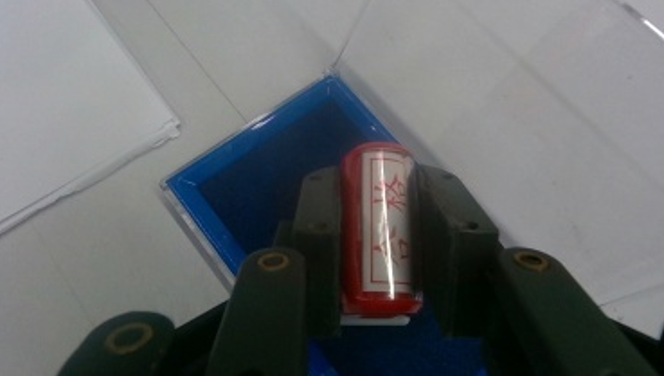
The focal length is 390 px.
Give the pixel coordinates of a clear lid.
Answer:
(520, 78)

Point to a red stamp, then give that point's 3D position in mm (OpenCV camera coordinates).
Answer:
(378,227), at (11, 9, 90)

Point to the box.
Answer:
[258, 170]

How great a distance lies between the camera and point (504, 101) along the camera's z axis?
192 millimetres

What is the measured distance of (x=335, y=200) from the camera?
90 millimetres

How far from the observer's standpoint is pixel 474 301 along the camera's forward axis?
76mm

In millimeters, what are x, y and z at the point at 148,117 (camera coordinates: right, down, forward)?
(-79, -30, 170)

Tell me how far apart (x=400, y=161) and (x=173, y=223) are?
0.103 meters

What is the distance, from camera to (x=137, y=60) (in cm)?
18.1

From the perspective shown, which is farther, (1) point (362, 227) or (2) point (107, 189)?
(2) point (107, 189)

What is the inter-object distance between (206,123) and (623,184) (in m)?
0.197

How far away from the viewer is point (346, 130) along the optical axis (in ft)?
0.530

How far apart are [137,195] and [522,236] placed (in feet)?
0.538

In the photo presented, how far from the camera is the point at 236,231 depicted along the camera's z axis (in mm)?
144

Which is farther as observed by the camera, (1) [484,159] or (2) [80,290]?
(1) [484,159]

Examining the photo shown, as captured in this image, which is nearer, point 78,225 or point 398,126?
point 78,225

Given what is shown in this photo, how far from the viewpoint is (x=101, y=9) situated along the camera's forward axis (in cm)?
18.9

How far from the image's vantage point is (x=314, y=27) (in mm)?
196

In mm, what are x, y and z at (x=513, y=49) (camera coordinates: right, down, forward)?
(97, -74, 203)

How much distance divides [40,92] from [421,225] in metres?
0.173
